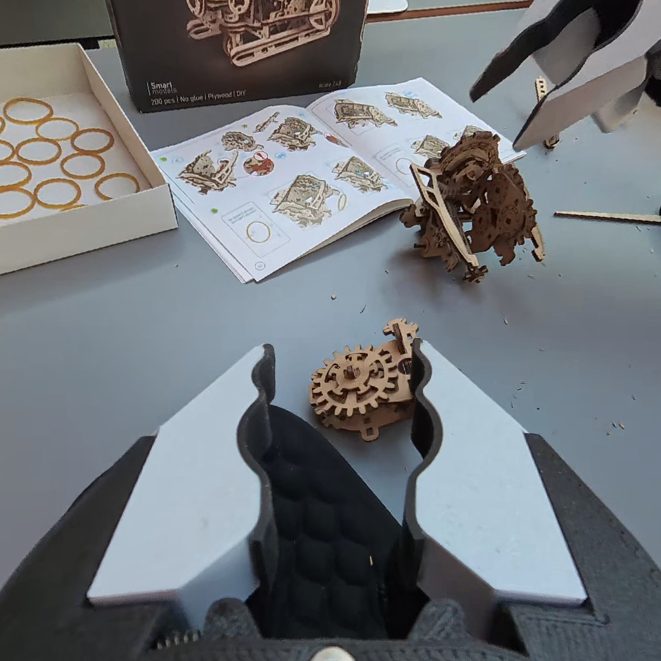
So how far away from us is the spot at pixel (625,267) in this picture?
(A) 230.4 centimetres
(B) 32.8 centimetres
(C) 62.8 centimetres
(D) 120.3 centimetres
(B) 32.8 centimetres
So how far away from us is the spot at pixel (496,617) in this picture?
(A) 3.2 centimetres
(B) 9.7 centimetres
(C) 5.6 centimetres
(C) 5.6 centimetres
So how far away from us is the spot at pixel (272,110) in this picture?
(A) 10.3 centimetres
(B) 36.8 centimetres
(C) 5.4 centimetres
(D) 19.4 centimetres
(B) 36.8 centimetres
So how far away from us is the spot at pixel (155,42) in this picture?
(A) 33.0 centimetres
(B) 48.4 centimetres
(A) 33.0 centimetres
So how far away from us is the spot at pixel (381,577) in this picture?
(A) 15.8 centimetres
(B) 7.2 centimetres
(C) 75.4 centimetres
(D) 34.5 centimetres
(A) 15.8 centimetres
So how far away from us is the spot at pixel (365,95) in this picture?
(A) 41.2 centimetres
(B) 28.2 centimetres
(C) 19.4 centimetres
(A) 41.2 centimetres
